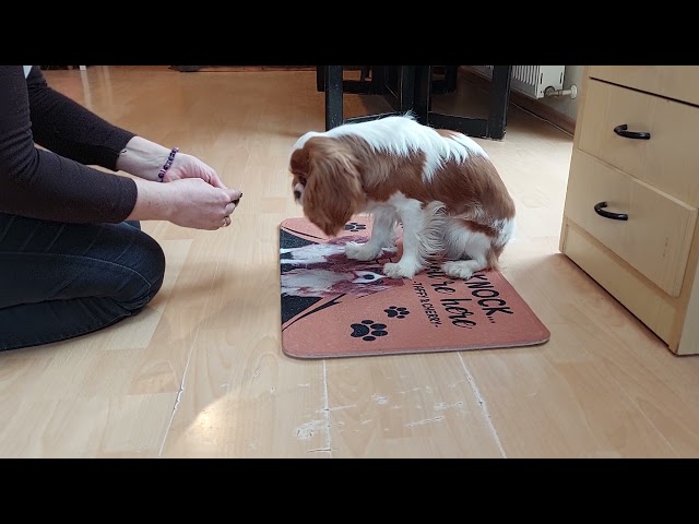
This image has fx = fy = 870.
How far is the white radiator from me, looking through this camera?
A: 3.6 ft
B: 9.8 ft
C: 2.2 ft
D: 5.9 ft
B
